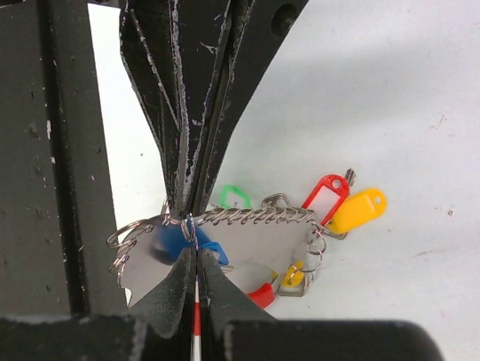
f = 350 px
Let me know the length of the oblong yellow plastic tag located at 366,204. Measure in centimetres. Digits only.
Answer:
4.8
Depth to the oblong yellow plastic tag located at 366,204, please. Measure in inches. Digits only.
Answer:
10.0
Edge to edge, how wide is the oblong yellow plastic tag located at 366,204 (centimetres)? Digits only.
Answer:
2.2
